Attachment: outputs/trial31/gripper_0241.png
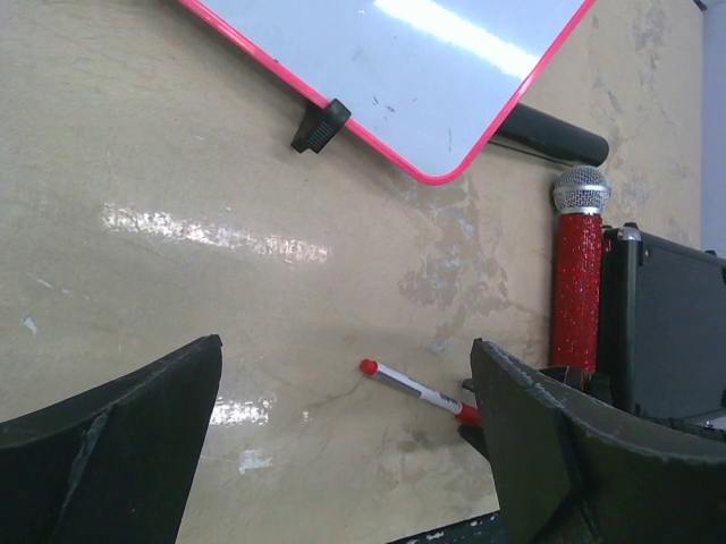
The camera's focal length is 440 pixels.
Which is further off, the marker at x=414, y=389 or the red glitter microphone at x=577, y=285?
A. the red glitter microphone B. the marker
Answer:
A
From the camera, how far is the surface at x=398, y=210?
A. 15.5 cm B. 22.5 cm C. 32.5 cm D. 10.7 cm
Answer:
C
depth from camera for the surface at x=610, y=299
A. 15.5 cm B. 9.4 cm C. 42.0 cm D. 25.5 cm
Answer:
C
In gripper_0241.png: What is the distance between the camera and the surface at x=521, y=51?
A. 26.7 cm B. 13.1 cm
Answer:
A
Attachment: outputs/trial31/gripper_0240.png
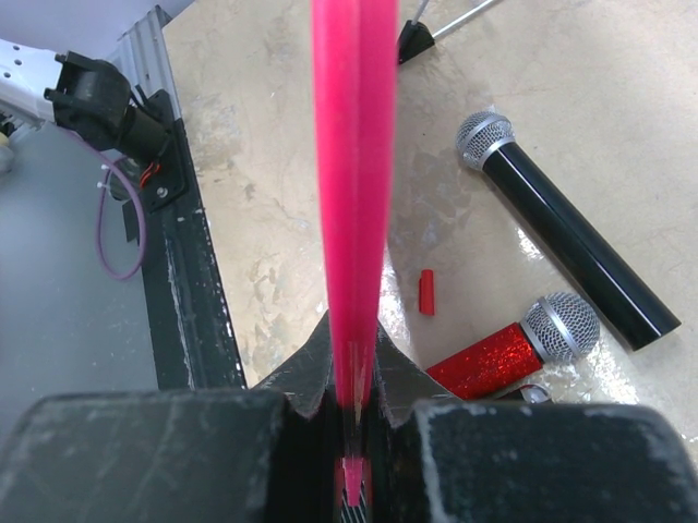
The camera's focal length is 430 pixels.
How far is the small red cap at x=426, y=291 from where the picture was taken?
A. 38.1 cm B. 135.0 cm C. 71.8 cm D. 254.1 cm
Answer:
A
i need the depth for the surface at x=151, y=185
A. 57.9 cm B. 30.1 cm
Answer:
A
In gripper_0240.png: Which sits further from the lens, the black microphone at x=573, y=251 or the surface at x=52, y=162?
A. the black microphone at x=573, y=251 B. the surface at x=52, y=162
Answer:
B
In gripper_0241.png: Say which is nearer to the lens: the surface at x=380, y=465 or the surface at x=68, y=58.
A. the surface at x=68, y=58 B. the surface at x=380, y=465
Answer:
A
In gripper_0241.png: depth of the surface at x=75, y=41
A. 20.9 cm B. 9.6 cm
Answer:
A
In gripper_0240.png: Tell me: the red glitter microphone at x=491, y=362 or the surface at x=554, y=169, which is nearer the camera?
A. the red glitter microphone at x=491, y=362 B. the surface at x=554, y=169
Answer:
A
